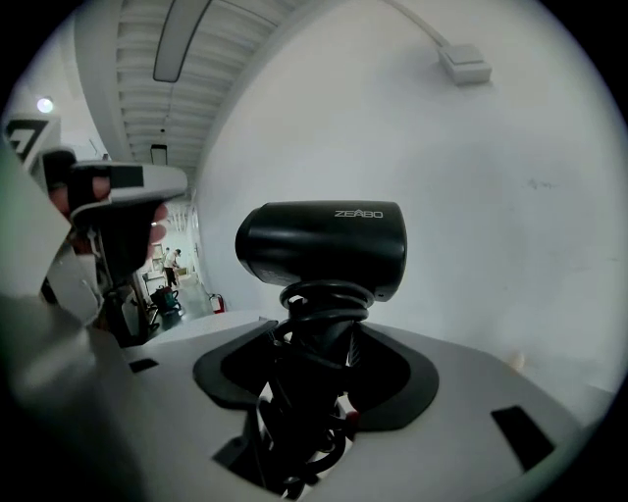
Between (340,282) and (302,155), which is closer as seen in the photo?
(340,282)

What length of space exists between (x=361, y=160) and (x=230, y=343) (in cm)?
38.4

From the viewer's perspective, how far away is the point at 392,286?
0.310ft

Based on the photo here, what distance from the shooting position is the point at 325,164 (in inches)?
14.64

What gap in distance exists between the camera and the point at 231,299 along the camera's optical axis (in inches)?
51.83

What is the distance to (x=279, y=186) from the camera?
51.8 cm

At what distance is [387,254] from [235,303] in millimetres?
1493

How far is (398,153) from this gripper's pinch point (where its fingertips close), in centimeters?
33.9

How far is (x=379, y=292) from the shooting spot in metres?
0.10

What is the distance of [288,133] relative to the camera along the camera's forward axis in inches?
17.45

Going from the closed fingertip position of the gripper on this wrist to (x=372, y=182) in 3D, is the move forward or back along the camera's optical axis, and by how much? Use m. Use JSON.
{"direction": "forward", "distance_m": 0.195}

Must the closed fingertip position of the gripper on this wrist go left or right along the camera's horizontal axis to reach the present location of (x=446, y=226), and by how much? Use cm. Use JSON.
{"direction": "right", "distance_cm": 25.1}

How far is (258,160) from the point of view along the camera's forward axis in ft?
1.95

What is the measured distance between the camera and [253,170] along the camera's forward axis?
63.3cm

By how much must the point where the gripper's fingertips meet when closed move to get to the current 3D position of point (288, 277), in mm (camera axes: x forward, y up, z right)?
(-2, 32, -12)

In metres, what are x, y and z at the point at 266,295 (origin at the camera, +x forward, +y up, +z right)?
(0.739, -0.248, -0.255)

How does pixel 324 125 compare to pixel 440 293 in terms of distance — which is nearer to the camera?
pixel 440 293

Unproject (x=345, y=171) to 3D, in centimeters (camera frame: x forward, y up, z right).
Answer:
(33.7, 19.2, 7.7)

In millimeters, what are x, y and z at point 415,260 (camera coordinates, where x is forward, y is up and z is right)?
(268, -24, 206)

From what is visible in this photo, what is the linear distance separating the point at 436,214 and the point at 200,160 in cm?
289.3

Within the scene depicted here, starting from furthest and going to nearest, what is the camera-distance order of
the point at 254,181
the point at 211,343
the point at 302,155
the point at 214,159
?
the point at 214,159 → the point at 254,181 → the point at 302,155 → the point at 211,343

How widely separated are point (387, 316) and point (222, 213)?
4.158 feet

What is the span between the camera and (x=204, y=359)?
48 millimetres

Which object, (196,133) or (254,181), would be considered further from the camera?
(196,133)

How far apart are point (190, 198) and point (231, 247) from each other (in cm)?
335.8

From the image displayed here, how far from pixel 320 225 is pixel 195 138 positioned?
8.609ft

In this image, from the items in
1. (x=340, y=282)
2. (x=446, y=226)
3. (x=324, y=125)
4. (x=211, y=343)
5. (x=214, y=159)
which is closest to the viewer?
(x=211, y=343)
